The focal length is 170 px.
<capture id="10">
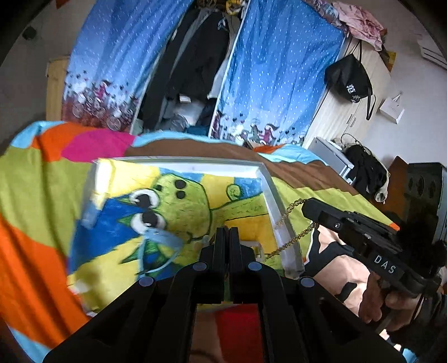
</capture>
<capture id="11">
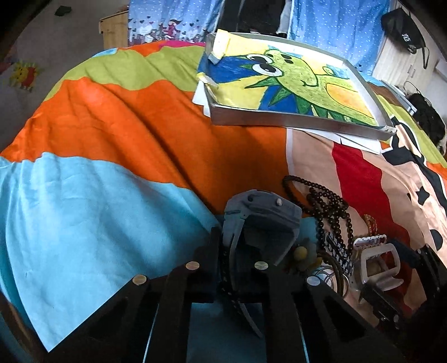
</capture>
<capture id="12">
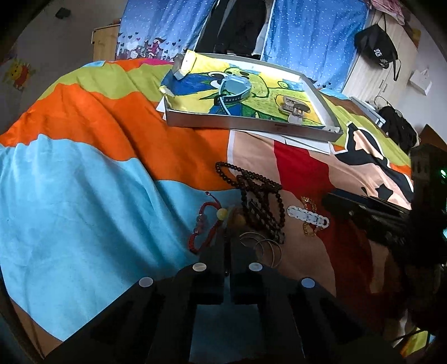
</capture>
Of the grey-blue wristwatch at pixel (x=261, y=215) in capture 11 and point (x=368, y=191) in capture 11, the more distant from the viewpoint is point (x=368, y=191) in capture 11.
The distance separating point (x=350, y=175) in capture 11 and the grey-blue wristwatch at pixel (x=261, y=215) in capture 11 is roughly 0.203 m.
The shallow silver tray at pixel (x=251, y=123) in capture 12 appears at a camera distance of 0.258 m.
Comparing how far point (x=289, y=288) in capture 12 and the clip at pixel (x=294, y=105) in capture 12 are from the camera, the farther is the clip at pixel (x=294, y=105) in capture 12.
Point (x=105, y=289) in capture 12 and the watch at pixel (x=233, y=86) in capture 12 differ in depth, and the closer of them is point (x=105, y=289) in capture 12.
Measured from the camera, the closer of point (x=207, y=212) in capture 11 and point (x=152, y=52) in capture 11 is point (x=207, y=212) in capture 11.
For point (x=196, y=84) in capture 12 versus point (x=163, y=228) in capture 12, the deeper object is point (x=196, y=84) in capture 12.
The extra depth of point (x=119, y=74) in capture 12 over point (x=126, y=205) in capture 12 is 0.170 m.
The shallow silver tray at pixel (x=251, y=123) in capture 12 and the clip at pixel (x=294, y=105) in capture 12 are 0.114 m apart.
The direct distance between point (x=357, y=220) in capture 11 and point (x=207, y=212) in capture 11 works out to 0.169 m.
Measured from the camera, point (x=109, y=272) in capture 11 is 0.075 m away.
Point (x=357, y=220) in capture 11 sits 0.150 m from the camera.
